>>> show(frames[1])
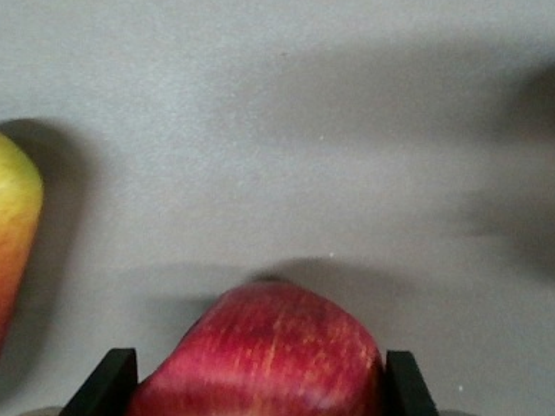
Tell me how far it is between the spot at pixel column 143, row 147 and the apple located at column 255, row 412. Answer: The spot at pixel column 143, row 147 and the apple located at column 255, row 412 sit about 9.4cm from each other.
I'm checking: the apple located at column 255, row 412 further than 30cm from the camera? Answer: No
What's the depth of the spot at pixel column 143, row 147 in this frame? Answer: Seen from the camera, the spot at pixel column 143, row 147 lies at a depth of 18.1cm.
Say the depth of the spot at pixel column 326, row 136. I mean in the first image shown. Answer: The spot at pixel column 326, row 136 lies at roughly 17.2cm from the camera.
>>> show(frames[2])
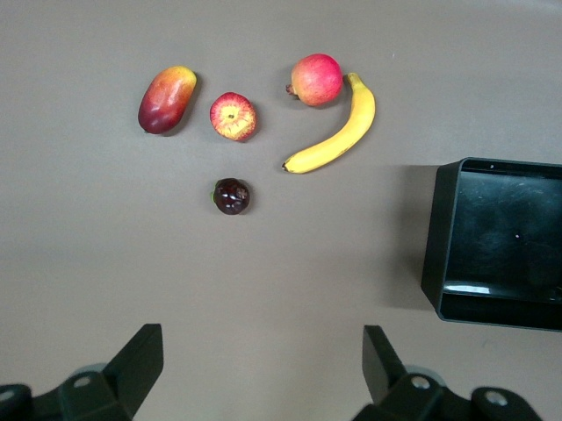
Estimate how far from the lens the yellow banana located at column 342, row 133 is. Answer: The distance from the camera to the yellow banana located at column 342, row 133 is 54.3cm.
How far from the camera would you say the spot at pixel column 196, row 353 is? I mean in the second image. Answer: The spot at pixel column 196, row 353 has a depth from the camera of 64.2cm.
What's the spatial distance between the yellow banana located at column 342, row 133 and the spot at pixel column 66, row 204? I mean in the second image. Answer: The spot at pixel column 66, row 204 lies at a distance from the yellow banana located at column 342, row 133 of about 50.7cm.
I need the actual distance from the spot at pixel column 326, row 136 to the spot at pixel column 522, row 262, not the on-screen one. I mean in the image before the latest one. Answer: The distance of the spot at pixel column 326, row 136 from the spot at pixel column 522, row 262 is about 7.2cm.
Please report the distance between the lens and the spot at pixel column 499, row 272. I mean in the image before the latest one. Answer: The spot at pixel column 499, row 272 lies at roughly 17.2cm from the camera.
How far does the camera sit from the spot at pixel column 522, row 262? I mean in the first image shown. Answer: Measured from the camera, the spot at pixel column 522, row 262 is 17.0cm away.
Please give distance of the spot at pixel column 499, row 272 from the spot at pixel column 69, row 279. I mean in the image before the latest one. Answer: Measured point to point, the spot at pixel column 499, row 272 and the spot at pixel column 69, row 279 are 14.3cm apart.
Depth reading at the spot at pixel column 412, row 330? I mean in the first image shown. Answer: From where the picture was taken, the spot at pixel column 412, row 330 is about 18.0cm away.
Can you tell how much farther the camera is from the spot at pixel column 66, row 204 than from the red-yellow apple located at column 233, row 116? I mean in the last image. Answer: The extra depth of the spot at pixel column 66, row 204 over the red-yellow apple located at column 233, row 116 is 9.7cm.
